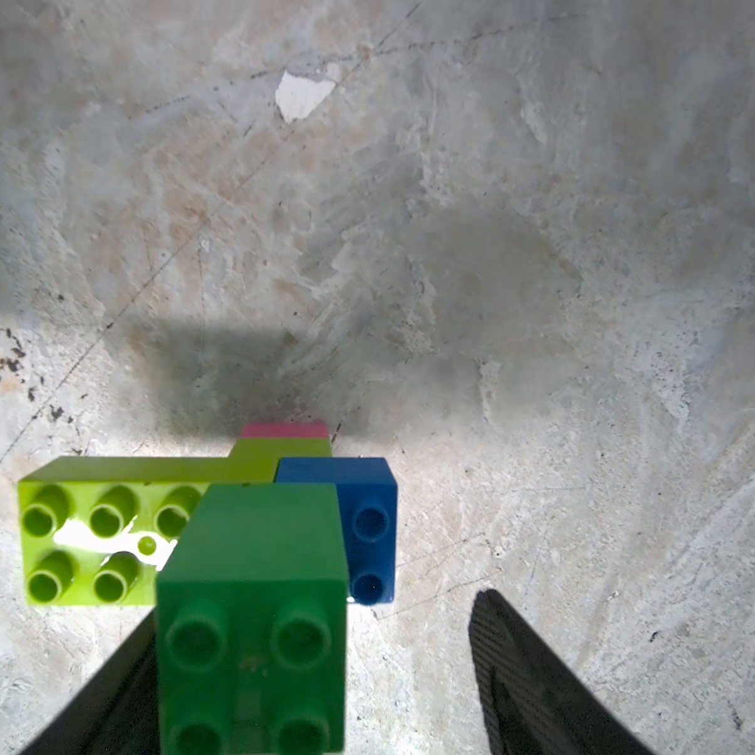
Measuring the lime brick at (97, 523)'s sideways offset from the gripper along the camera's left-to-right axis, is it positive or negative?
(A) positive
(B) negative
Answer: B
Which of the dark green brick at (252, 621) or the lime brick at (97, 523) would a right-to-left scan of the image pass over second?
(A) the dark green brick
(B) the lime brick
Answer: B
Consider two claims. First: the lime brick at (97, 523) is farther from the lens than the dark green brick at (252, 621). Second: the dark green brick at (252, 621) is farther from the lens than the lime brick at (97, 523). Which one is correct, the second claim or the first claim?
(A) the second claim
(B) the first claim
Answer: B
